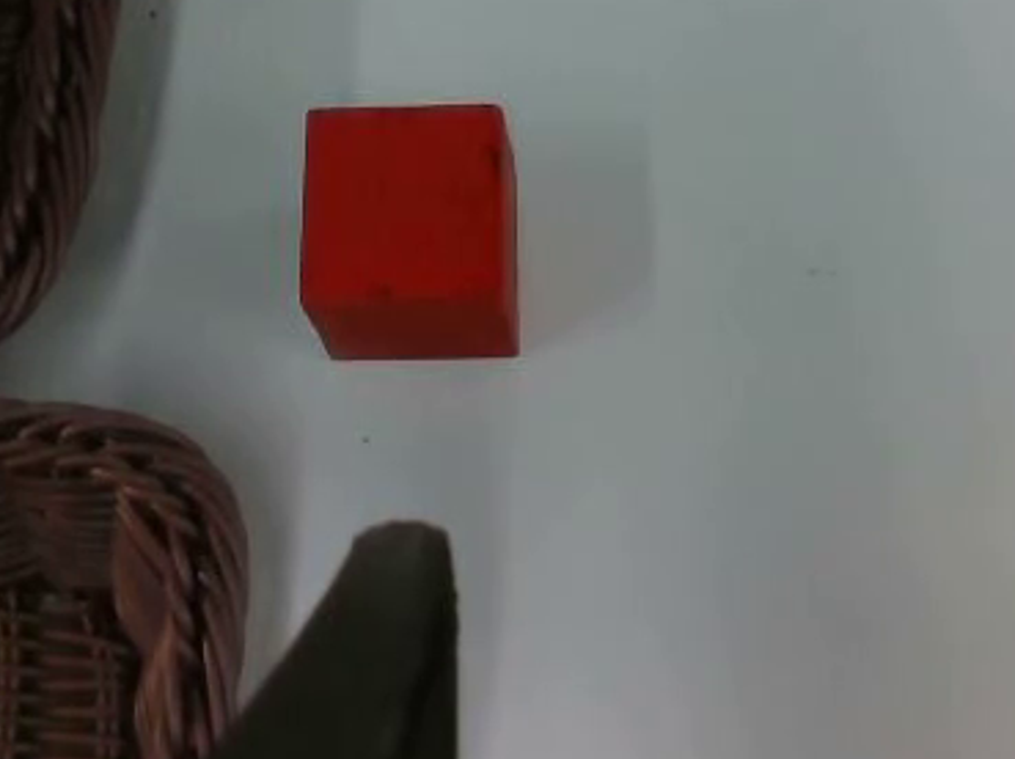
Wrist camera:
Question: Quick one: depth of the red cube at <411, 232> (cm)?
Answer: 39.0cm

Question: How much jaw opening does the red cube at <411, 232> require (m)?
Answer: 0.050m

